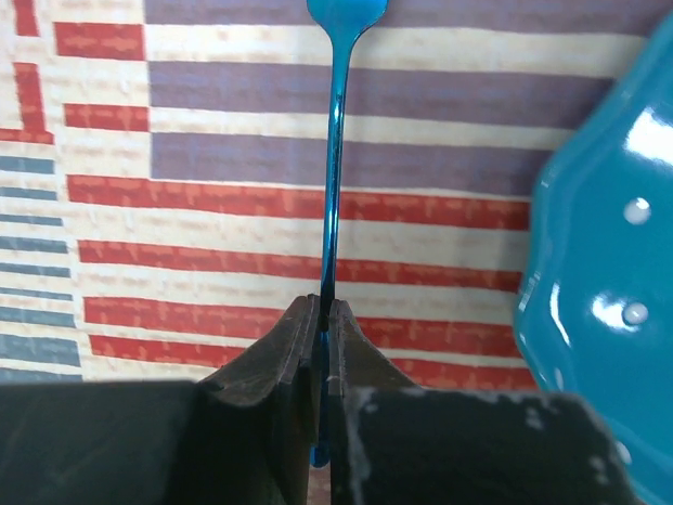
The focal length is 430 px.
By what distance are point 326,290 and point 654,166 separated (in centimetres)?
11.2

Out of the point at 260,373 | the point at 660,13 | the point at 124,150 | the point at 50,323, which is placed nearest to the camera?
the point at 260,373

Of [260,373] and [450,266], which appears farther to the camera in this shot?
[450,266]

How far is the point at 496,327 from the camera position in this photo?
16.2 cm

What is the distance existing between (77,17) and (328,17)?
0.088 metres

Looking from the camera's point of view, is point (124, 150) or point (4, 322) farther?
point (4, 322)

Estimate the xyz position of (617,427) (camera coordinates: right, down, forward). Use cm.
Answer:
(10.8, 6.7, 16.0)

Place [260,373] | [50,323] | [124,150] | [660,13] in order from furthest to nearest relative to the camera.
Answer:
[50,323] → [124,150] → [660,13] → [260,373]

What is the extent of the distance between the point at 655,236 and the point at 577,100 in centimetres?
5.2

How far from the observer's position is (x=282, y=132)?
0.148 m

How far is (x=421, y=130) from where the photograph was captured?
144 millimetres

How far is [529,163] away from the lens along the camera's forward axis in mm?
144

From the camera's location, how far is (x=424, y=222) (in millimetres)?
152

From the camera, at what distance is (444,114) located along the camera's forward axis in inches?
5.57

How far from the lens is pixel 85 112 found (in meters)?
0.153

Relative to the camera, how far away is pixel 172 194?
15.7 cm

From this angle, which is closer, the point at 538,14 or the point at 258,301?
the point at 538,14

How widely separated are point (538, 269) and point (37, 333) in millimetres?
202

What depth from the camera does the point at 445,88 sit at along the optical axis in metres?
0.139

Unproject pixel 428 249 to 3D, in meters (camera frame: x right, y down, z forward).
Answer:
(0.034, -0.001, 0.155)

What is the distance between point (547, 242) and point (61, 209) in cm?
17.7

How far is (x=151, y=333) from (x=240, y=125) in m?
0.093

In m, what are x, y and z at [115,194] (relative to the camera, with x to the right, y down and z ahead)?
(-0.083, -0.022, 0.159)
